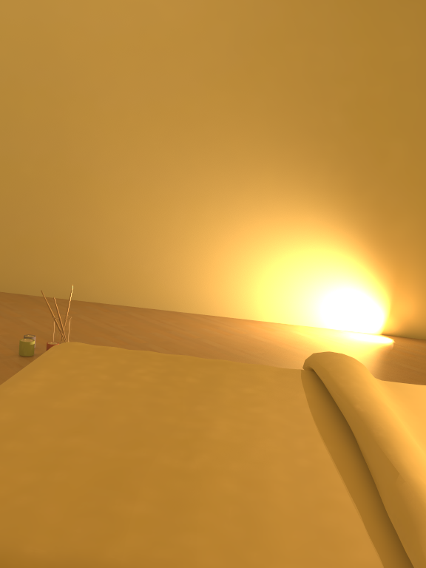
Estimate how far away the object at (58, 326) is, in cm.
343.0
